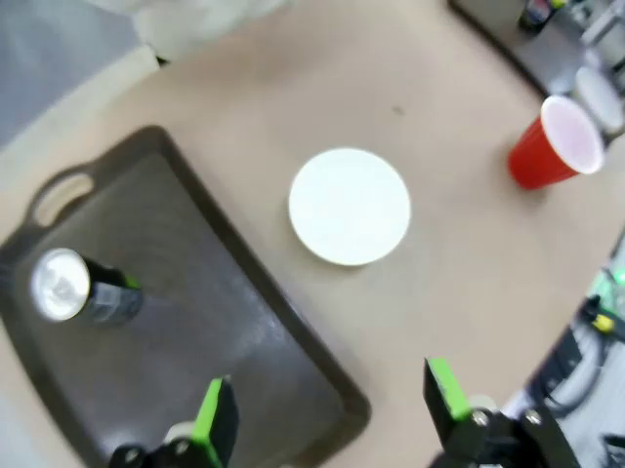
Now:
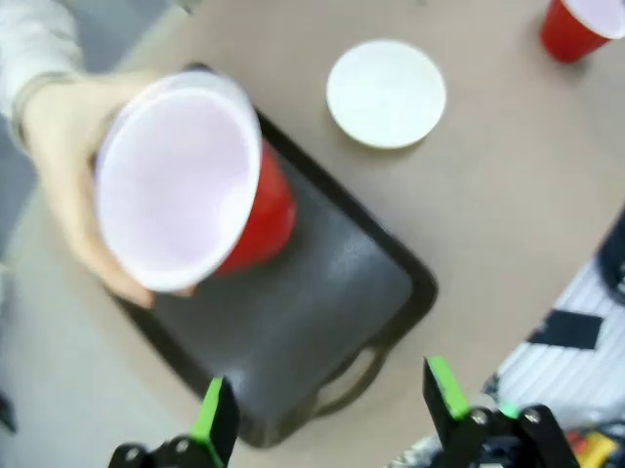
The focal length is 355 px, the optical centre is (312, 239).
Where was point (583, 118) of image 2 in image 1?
[537, 247]
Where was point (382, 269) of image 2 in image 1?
[317, 387]
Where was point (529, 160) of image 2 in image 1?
[480, 288]
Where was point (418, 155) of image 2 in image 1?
[369, 274]
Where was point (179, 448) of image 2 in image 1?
on the gripper
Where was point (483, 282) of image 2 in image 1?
[419, 406]
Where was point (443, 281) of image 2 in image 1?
[376, 405]
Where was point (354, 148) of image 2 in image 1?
[304, 257]
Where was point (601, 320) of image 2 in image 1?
hidden
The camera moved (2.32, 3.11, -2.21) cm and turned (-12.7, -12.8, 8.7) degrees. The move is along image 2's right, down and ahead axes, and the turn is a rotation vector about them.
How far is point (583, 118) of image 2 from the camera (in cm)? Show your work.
Match in image 1: (537, 247)
Lens distortion: too large to triangulate
Estimated depth ≈ 32.0 cm
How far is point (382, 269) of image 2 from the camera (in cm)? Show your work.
Match in image 1: (317, 387)
Lens distortion: too large to triangulate
Estimated depth ≈ 35.6 cm
